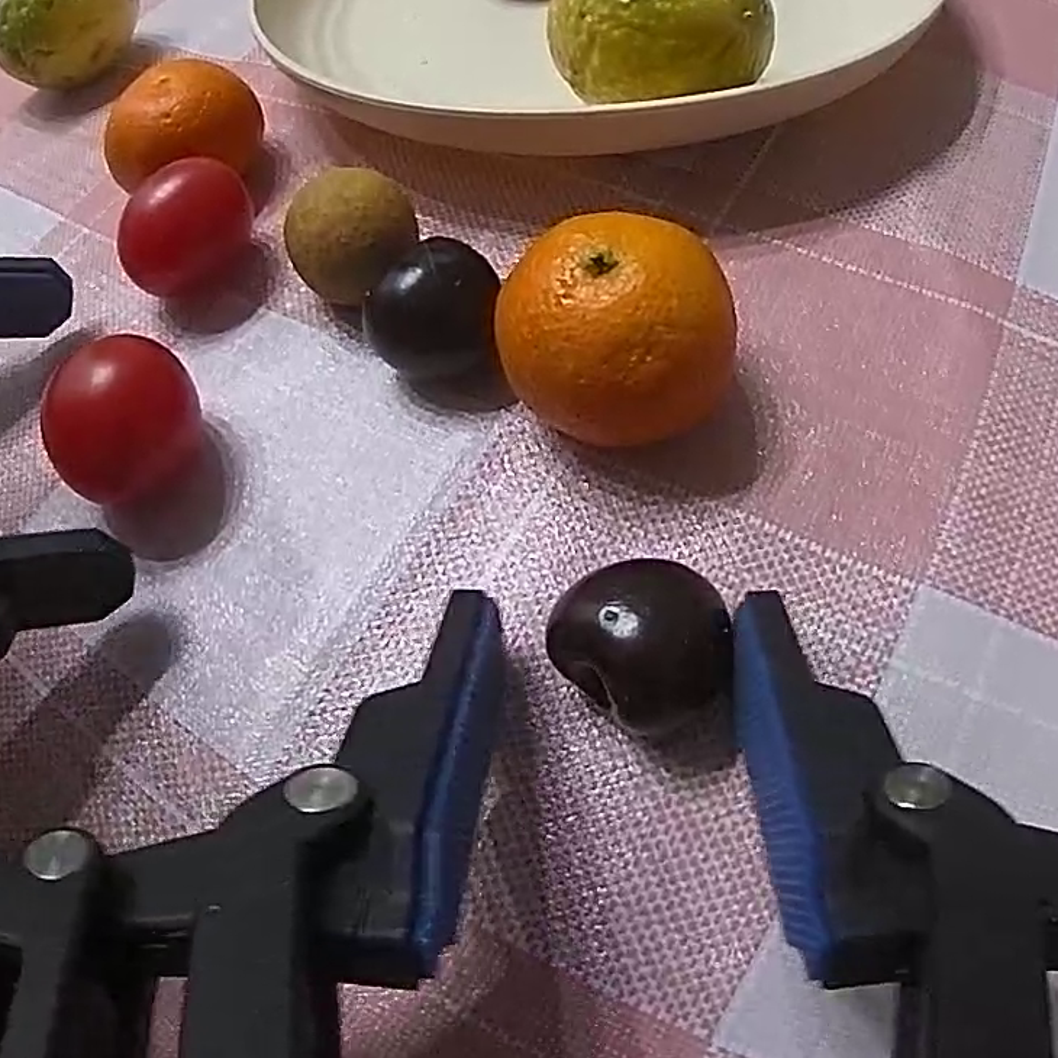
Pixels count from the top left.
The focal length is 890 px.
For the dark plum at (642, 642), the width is 2.5 centimetres.
